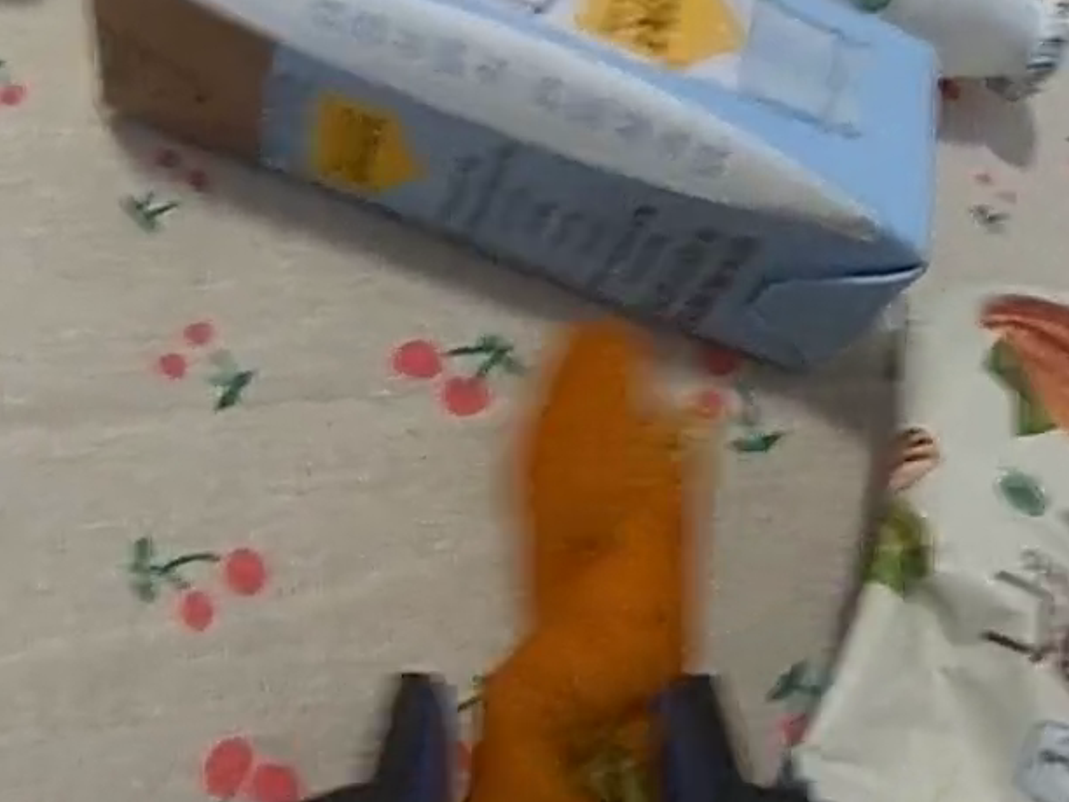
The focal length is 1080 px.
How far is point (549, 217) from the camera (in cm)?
14.5
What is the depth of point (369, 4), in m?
0.125
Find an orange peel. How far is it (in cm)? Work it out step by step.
Pixel: (598, 603)
Edge pixels: (521, 613), (698, 647)
Span in pixels = √((698 - 521)² + (647 - 613)²) = 180 px
True span ≈ 2.2 cm
Depth = focal length · true span / span in pixels = 1080 · 2.2 / 180 = 13.2 cm
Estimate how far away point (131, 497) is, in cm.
13.0
